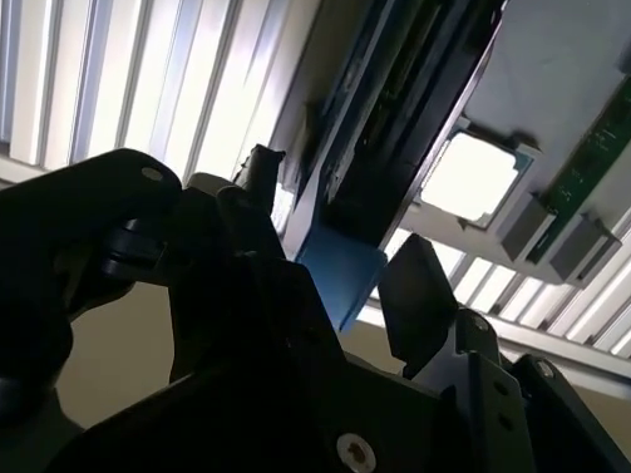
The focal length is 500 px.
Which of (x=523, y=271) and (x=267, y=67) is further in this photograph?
(x=523, y=271)

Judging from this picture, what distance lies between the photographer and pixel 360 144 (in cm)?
11.7

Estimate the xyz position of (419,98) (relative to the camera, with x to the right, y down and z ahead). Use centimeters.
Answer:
(2.3, -3.0, 10.8)

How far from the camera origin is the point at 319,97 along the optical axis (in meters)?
0.259

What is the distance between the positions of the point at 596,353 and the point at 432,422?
0.333m

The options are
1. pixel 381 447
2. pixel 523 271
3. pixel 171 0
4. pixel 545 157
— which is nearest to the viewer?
pixel 381 447

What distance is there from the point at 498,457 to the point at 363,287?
62 millimetres

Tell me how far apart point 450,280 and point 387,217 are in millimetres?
217

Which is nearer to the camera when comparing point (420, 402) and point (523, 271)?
point (420, 402)

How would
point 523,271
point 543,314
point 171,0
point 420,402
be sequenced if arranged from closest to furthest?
point 420,402 → point 171,0 → point 523,271 → point 543,314

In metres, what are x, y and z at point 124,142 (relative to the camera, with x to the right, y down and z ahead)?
(-0.108, -0.053, 0.281)

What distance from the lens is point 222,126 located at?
0.273 m

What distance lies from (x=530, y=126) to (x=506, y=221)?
57mm

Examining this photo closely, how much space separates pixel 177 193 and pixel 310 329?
4.5 cm

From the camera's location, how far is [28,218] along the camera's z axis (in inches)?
3.15

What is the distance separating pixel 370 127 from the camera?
115mm

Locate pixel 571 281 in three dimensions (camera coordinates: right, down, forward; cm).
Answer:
(15.1, 2.7, 29.0)

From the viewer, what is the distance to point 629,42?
234mm

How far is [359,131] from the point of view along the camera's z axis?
0.120 metres

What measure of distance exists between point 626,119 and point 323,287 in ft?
0.657

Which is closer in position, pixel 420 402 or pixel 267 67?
pixel 420 402

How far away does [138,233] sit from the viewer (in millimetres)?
97

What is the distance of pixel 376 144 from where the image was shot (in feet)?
0.379
